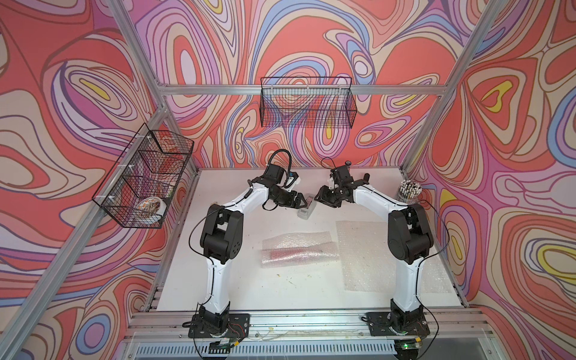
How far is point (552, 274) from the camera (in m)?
0.557
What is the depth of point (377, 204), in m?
0.626
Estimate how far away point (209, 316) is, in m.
0.635
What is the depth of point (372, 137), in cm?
112.4
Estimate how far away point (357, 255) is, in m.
0.908
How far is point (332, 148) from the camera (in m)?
1.172
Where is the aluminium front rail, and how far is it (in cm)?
(342, 336), 73.4 cm
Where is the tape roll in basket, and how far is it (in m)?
(156, 205), 0.727 m
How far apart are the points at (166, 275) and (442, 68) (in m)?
1.364
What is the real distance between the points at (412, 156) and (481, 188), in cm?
46.0
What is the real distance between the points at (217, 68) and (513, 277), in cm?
122.7
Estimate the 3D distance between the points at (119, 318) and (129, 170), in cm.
48.0
